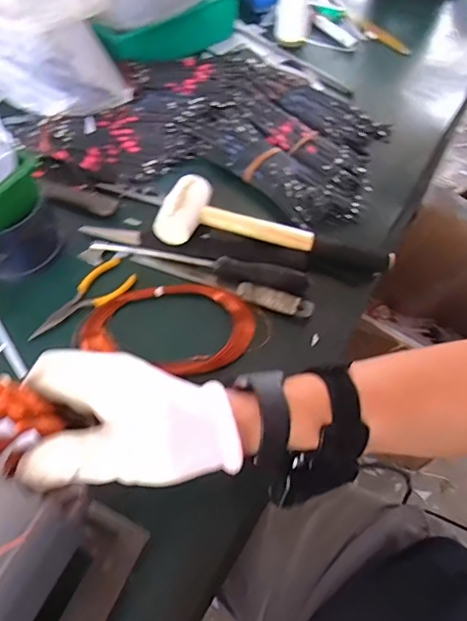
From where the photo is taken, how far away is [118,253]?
551 millimetres

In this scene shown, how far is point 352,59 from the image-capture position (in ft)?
2.629

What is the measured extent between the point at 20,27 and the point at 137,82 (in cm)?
19.6

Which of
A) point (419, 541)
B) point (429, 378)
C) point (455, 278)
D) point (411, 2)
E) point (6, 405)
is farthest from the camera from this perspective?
point (455, 278)

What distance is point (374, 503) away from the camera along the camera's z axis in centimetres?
57.9

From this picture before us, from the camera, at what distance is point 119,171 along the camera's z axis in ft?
2.020

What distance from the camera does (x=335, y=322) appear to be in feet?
1.648

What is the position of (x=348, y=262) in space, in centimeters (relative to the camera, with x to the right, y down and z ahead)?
(12.6, -5.3, 53.2)

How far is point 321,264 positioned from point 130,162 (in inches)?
11.18

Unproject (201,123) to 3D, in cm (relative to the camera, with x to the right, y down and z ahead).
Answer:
(-4.3, -25.1, 63.8)

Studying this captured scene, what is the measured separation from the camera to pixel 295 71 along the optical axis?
75.8cm

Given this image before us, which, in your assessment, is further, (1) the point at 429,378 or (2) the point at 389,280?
(2) the point at 389,280

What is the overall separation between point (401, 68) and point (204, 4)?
33.9cm

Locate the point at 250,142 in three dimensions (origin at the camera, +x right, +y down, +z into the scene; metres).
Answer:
(0.022, -0.214, 0.608)

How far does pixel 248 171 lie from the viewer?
59.7cm

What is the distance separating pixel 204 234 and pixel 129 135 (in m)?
0.186

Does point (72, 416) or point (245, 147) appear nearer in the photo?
point (72, 416)

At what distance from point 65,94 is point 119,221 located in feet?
0.639

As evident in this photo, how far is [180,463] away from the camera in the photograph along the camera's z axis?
29.0 centimetres

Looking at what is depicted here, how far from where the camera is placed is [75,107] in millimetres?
641

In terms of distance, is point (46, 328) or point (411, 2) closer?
point (46, 328)

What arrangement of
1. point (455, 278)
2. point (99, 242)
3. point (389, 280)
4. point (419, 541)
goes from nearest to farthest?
point (419, 541) → point (99, 242) → point (455, 278) → point (389, 280)

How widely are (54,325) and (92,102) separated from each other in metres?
0.340
